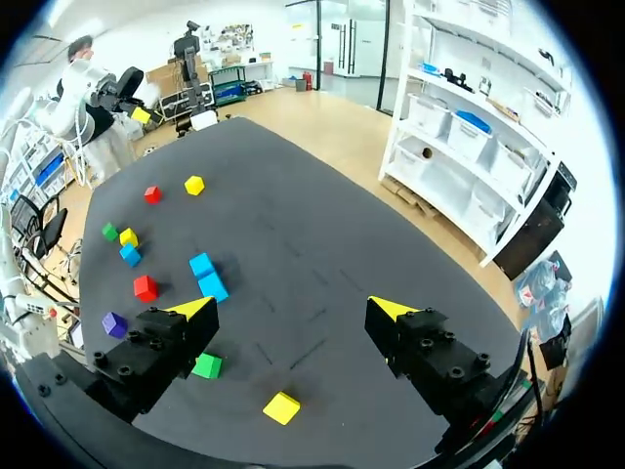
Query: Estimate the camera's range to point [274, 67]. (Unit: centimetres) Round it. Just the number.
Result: 340
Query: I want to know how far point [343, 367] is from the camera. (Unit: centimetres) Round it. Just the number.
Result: 21
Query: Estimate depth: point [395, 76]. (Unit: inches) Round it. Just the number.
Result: 90
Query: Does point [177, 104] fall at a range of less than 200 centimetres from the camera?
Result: no
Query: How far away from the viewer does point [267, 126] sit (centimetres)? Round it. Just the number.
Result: 234
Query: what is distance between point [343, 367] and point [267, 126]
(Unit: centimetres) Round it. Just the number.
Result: 261
